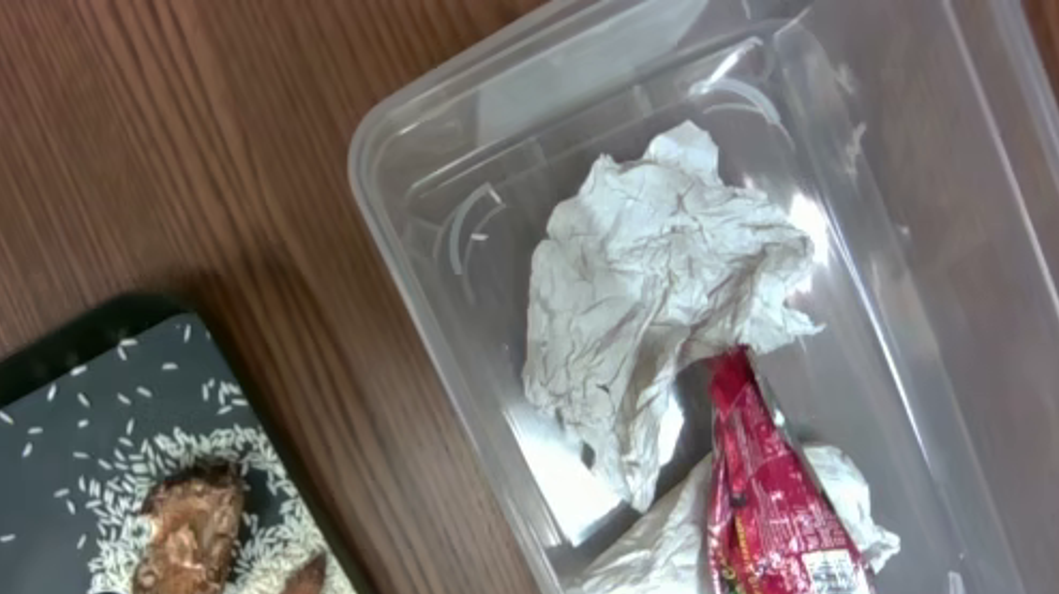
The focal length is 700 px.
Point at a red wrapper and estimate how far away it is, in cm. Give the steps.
Position in the image: (787, 567)
Edges: (708, 534), (827, 505)
Apparent size = sqrt((827 - 708)**2 + (534 - 505)**2) = 122 px
Actual size ~ 4.7 cm
Distance from the camera = focal length * actual size / apparent size = 700 * 4.7 / 122 = 27.0 cm
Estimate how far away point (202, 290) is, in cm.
29.3
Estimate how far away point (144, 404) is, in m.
0.294
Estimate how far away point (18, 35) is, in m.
0.278
